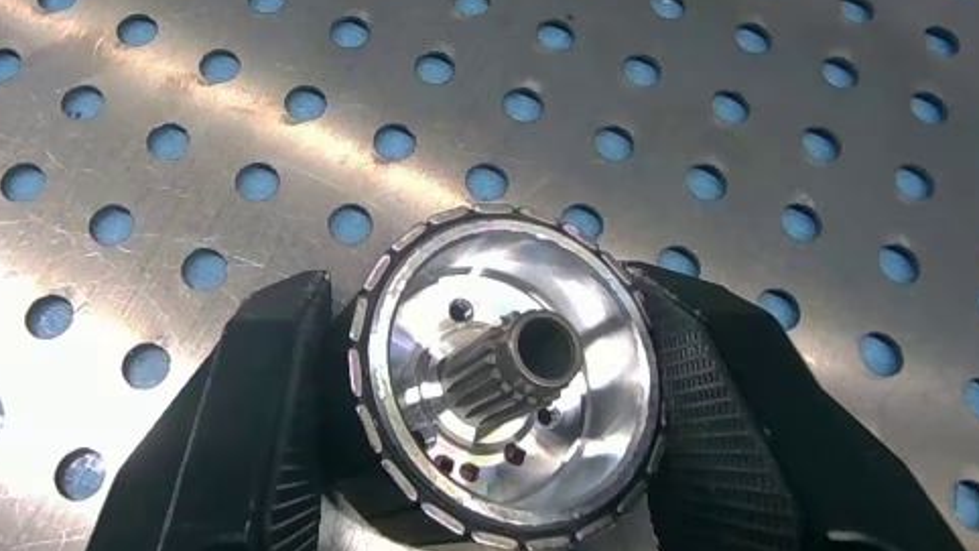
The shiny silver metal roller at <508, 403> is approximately 0.035 meters in width.
